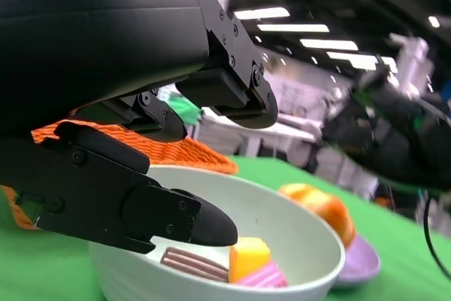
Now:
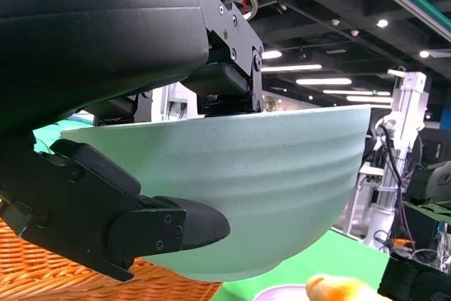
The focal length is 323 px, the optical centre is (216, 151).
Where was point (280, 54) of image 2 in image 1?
[286, 13]
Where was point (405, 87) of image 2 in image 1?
[407, 54]
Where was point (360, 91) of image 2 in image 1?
[364, 54]
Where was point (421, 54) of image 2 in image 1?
[430, 20]
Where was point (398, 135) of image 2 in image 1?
hidden
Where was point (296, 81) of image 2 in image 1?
[301, 41]
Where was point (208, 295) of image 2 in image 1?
hidden
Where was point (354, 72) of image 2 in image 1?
[360, 35]
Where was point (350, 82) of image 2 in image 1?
[355, 46]
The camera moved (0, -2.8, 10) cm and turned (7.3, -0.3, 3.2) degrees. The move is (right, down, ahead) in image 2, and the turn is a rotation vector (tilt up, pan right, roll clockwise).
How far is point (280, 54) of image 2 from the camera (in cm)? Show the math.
Same point in image 1: (286, 13)
Lens distortion: small
Corrected for the turn = (286, 13) rotated by (-7.3, 0.3, -3.2) degrees = (278, 56)
Parallax in x = 278 - 280 = -2 px, too small to triangulate
Depth by eye: about 587.4 cm
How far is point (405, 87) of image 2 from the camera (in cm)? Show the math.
Same point in image 1: (407, 54)
Lens distortion: small
Corrected for the turn = (407, 54) rotated by (-7.3, 0.3, -3.2) degrees = (399, 87)
Parallax in x = 399 - 405 = -6 px, too small to triangulate
Depth by eye: about 241.2 cm
